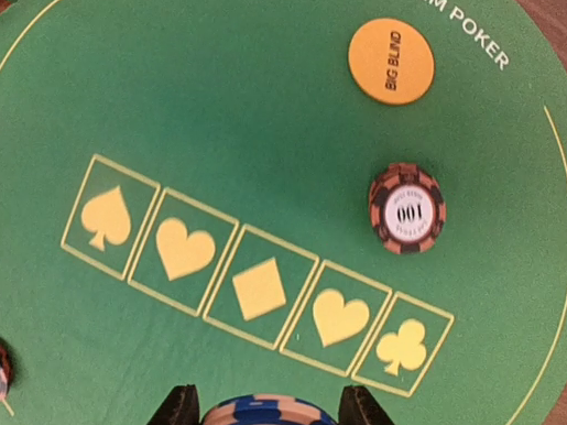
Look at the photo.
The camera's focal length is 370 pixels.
sensor-to-point <302, 47> distance (mm): 185
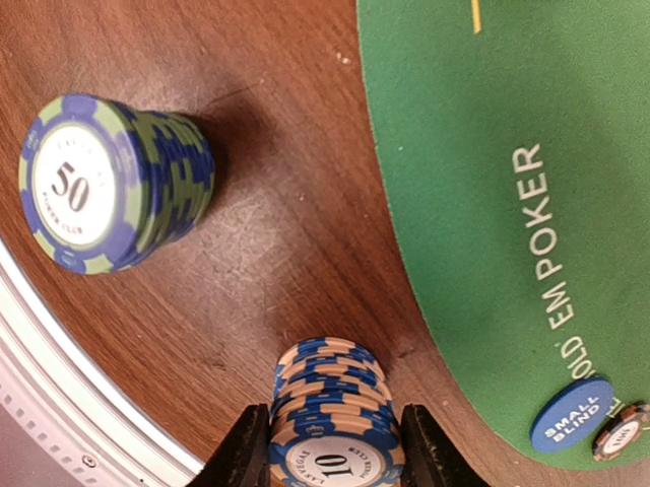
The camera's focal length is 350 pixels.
sensor-to-point <553, 298> distance (mm): 108
